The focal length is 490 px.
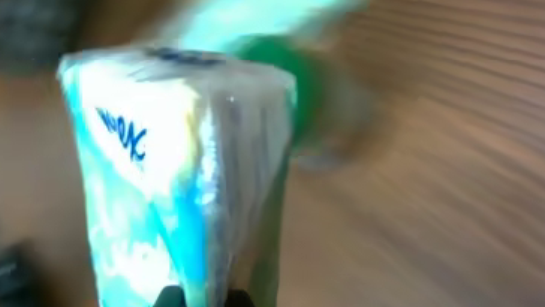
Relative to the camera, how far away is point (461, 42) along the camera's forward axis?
277 millimetres

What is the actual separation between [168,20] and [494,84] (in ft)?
0.990

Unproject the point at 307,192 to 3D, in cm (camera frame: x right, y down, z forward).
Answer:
(2.2, 2.5, 32.6)

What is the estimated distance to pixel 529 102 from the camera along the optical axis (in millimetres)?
252

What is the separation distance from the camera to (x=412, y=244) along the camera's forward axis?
0.911 feet

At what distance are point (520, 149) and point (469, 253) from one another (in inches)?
2.28

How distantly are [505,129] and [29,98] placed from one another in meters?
0.592

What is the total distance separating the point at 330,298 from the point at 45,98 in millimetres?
473

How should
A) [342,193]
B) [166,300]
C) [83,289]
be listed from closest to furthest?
[166,300] < [342,193] < [83,289]

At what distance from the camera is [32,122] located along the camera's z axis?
24.33 inches

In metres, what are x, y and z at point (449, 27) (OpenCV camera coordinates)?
(0.099, -0.071, 0.282)

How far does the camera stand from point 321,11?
0.313m

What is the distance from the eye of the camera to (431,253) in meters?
0.271

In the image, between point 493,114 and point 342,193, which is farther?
point 342,193

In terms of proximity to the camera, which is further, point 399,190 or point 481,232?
point 399,190

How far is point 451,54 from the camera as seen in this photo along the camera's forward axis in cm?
28.0

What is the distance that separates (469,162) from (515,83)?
4.6 cm

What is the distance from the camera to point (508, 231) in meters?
0.250

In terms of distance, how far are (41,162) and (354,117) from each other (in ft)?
1.421

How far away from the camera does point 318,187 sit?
1.052 feet

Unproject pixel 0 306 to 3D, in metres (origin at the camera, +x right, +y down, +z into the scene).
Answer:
(-0.286, 0.161, 0.487)

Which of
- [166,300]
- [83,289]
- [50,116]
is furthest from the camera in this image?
[50,116]

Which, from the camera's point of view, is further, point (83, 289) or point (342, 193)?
point (83, 289)
